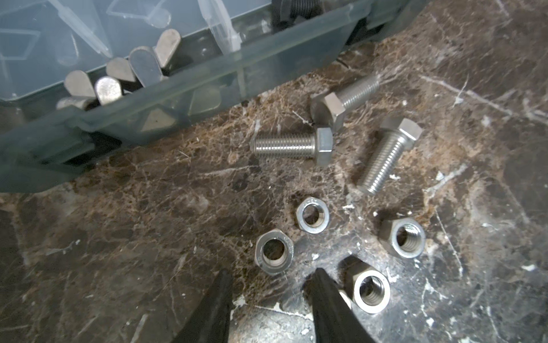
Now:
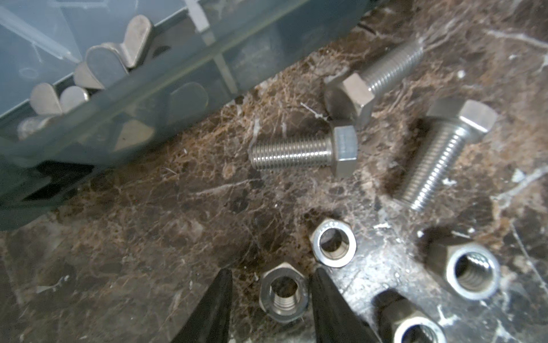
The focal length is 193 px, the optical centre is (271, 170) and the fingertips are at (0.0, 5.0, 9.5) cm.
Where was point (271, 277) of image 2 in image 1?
[265, 239]
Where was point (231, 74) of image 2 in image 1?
[244, 84]
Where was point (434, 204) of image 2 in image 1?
[385, 192]
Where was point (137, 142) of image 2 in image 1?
[162, 126]
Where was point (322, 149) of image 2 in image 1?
[308, 144]
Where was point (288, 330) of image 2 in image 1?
[275, 287]
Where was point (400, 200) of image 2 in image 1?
[361, 187]
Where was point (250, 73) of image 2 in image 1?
[255, 84]
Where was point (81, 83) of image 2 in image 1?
[113, 74]
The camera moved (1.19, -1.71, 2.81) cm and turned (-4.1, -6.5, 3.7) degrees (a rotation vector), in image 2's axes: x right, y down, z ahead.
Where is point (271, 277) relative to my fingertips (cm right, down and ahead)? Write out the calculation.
In image 1: (265, 239)
Lens distortion: small
With the camera's turn undone = (265, 239) rotated by (4.1, 6.5, -3.7) degrees = (291, 224)
Parallax in y = 224 − 277 = -53 px
Pixels from centre = 224 − 170 = 54 px
Depth = (focal length × move down − pixels from centre × move ahead) / parallax = (193 × (-1.71) − 54 × 2.81) / (-53) = (-330.03 − 151.74) / (-53) = -481.77 / (-53) = 9.1 cm
Right of the camera ≈ 0.0 cm
Down from the camera ≈ 4.7 cm
Offset = (right, down, depth) − fingertips = (0.0, 4.7, 9.1) − (0.0, 5.0, 9.5) = (0.0, -0.3, -0.4) cm
Between the fingers? yes
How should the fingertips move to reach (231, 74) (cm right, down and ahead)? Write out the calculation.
In image 1: (244, 84)
Lens distortion: small
With the camera's turn undone = (244, 84) rotated by (4.1, 6.5, -3.7) degrees = (259, 69)
Parallax in x = 259 − 231 = 28 px
Pixels from centre = 259 − 271 = -12 px
Depth = (focal length × move right − pixels from centre × move ahead) / parallax = (193 × 1.19 − (-12) × 2.81) / 28 = (229.67 − (-33.72)) / 28 = 263.39 / 28 = 9.4 cm
Right of the camera ≈ -2.0 cm
Down from the camera ≈ -4.4 cm
Offset = (right, down, depth) − fingertips = (-2.0, -4.4, 9.4) − (0.0, 5.0, 9.5) = (-2.0, -9.4, -0.1) cm
Between the fingers? no
